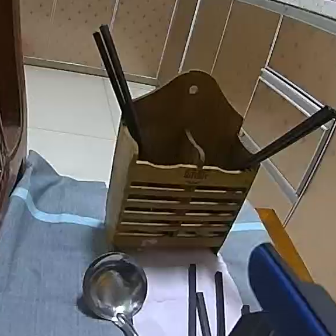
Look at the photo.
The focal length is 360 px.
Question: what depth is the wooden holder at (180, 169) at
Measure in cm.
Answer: 34.7 cm

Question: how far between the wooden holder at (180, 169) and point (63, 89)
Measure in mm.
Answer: 1745 mm

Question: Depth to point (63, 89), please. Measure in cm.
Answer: 192.7 cm

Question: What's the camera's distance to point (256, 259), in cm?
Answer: 11.1 cm

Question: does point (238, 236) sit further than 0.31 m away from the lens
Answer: Yes

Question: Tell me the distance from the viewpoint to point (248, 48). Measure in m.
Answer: 1.280 m

